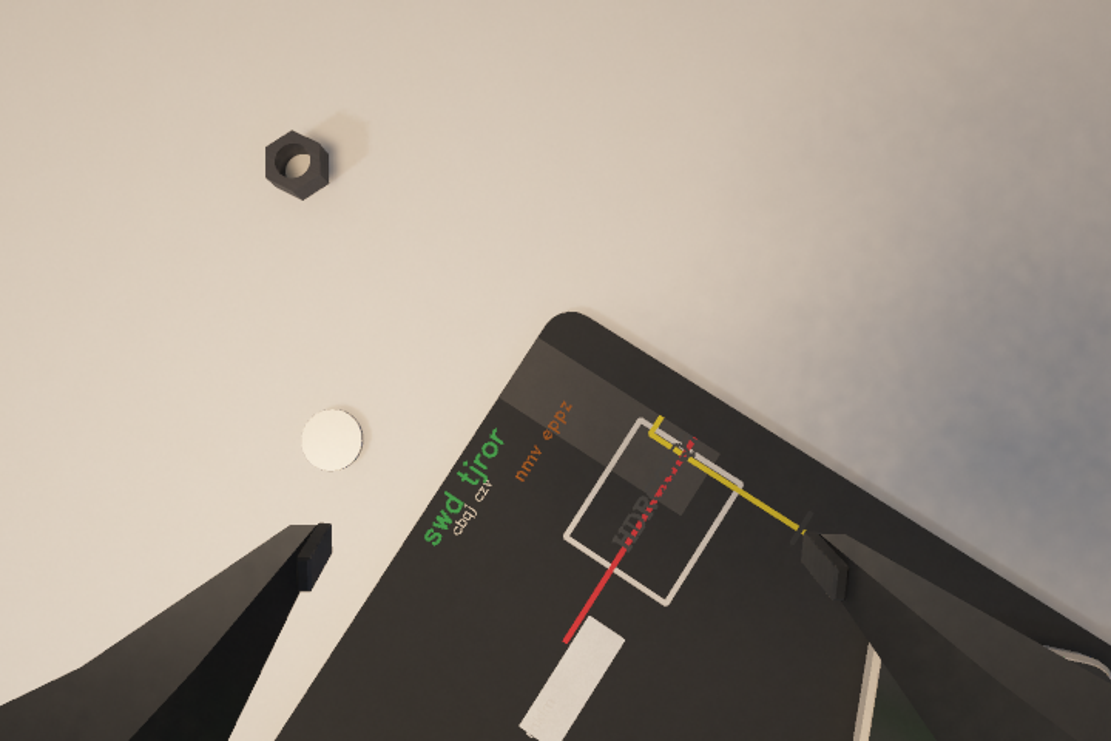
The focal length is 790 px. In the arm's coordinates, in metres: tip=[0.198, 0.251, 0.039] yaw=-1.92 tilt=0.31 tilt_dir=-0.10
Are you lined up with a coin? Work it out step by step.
Coin: pixel (332, 440)
Where the gripper would land: (572, 500)
Error right in the image ≈ -0.082 m
Error up in the image ≈ 0.018 m
Image right, in the arm's axes = (cos(yaw), sin(yaw)) = (cos(-1.92), sin(-1.92)) = (-0.342, -0.940)
Image up, in the arm's axes = (-sin(yaw), cos(yaw)) = (0.940, -0.342)
Move = error right × image right + error up × image up = -0.082 × (-0.342, -0.940) + 0.018 × (0.940, -0.342) = (0.045, 0.071) m
New position = tip + move = (0.198, 0.251) + (0.045, 0.071) = (0.243, 0.322) m
Distance to move = √(0.045² + 0.071²) = 0.084 m
Lined up (within 0.02 m)? 0.084 ≥ 0.02, so no
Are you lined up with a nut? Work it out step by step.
Nut: pixel (286, 153)
Where the gripper would land: (572, 500)
Error right in the image ≈ -0.103 m
Error up in the image ≈ 0.118 m
Image right, in the arm's axes = (cos(yaw), sin(yaw)) = (cos(-1.92), sin(-1.92)) = (-0.342, -0.940)
Image up, in the arm's axes = (-sin(yaw), cos(yaw)) = (0.940, -0.342)
Move = error right × image right + error up × image up = -0.103 × (-0.342, -0.940) + 0.118 × (0.940, -0.342) = (0.146, 0.056) m
New position = tip + move = (0.198, 0.251) + (0.146, 0.056) = (0.344, 0.307) m
Distance to move = √(0.146² + 0.056²) = 0.156 m
Lined up (within 0.02 m)? 0.156 ≥ 0.02, so no
